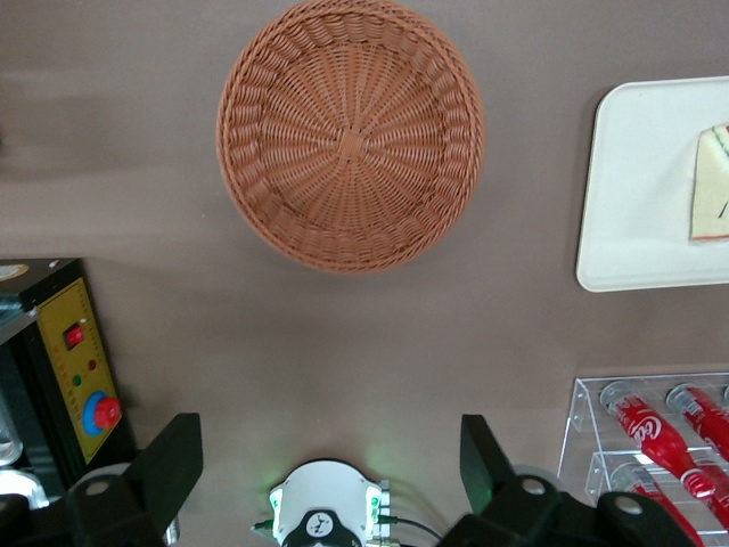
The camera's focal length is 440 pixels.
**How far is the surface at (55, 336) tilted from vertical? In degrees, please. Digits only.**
1

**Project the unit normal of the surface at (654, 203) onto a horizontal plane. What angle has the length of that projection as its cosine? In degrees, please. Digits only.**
90

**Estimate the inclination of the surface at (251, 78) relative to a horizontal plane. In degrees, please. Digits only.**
61

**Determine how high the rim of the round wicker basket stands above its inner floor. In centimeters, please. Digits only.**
4.7

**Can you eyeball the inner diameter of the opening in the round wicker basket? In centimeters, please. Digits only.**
27.3

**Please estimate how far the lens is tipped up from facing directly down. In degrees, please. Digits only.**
22

